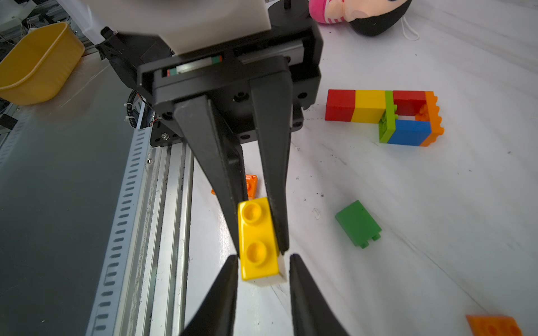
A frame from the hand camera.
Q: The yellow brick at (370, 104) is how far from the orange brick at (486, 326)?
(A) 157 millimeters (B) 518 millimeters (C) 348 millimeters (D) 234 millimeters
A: (D) 234 millimeters
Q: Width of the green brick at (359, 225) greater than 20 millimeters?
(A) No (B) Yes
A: (B) Yes
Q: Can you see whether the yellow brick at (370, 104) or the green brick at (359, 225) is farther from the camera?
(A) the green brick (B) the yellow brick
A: (B) the yellow brick
